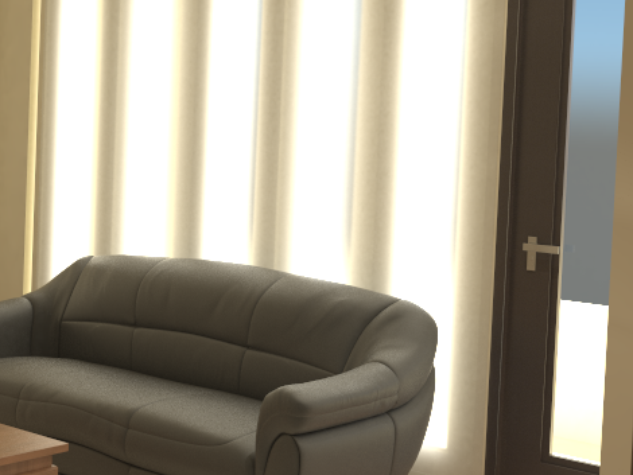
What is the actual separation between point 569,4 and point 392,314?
136 centimetres

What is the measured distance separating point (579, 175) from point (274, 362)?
1.41 metres

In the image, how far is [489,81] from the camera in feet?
15.1

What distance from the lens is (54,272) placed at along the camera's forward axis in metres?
6.37

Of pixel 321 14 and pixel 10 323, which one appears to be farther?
pixel 10 323

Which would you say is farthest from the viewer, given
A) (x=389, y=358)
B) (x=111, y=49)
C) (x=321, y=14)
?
(x=111, y=49)

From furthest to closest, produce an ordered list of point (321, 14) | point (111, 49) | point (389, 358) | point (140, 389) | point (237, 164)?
point (111, 49)
point (237, 164)
point (321, 14)
point (140, 389)
point (389, 358)

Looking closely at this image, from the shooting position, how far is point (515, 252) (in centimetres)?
462

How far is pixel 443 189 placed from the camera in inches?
188

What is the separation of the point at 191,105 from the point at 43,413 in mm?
1672

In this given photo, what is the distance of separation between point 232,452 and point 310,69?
6.01ft

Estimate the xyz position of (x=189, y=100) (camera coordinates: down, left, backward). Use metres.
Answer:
(-0.65, 0.60, -5.68)

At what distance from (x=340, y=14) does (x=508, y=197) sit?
44.6 inches

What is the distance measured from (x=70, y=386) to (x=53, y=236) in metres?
1.72

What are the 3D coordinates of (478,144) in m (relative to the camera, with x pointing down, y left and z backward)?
(-0.36, -0.64, -4.65)

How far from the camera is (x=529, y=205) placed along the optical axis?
4.57 meters

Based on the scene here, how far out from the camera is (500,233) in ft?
15.2

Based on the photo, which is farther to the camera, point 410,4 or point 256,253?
point 256,253

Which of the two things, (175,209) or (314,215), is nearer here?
(314,215)

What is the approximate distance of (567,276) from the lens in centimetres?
451

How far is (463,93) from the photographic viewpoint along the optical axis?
469 cm

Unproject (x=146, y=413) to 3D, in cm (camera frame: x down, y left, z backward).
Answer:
(65, 62, -445)

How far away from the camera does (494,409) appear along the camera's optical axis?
15.3 feet
